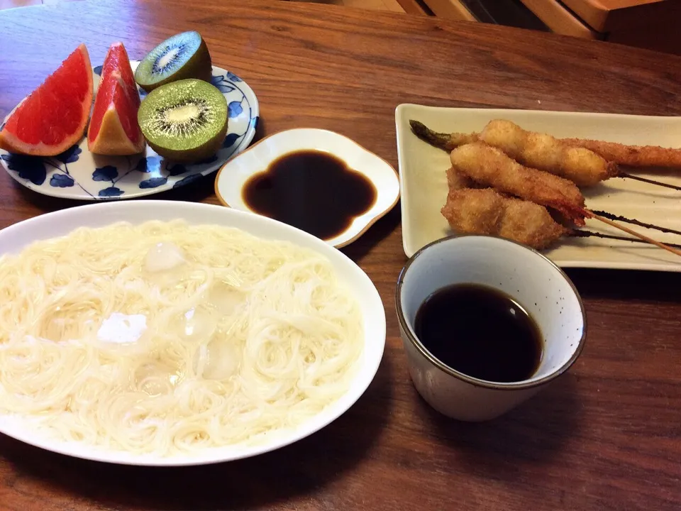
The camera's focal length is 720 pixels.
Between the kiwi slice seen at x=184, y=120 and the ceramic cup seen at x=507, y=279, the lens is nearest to the ceramic cup.
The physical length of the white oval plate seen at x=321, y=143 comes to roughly 10.2 centimeters.
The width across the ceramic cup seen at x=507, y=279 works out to 8.1 centimeters.
